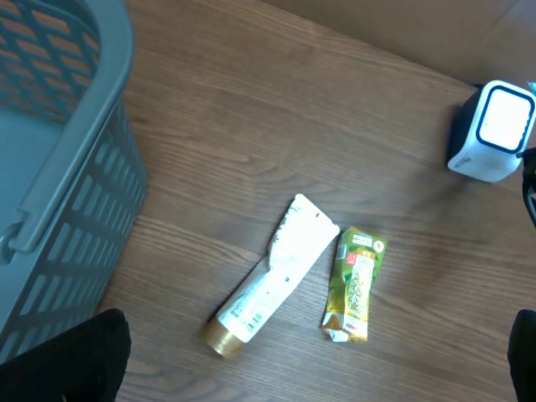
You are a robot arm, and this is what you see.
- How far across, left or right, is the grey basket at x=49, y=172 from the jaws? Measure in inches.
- Best guess: 5.6 in left.
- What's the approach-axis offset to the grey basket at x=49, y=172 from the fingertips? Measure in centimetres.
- 11.1 cm forward.
